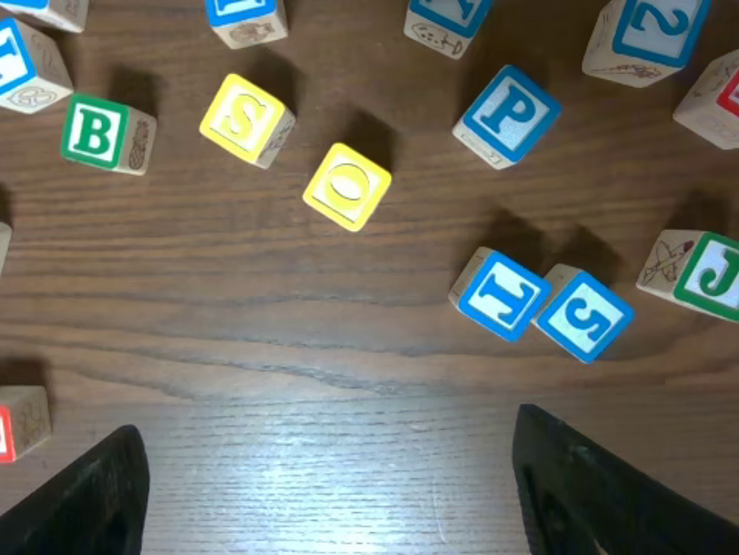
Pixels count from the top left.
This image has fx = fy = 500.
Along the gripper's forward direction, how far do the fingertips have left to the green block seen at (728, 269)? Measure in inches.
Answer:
4.4 inches
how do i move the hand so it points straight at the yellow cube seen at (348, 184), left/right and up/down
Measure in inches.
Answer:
right by 0.5 inches / up by 0.7 inches
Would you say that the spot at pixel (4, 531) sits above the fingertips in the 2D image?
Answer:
no
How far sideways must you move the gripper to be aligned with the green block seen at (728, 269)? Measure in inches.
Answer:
right by 6.6 inches
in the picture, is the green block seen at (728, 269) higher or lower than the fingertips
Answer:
higher
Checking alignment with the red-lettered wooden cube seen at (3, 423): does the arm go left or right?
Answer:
left
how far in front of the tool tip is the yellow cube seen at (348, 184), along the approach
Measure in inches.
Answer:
5.6 inches
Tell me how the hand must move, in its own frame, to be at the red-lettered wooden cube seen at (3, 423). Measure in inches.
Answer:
left by 6.3 inches / down by 4.0 inches / forward by 5.0 inches
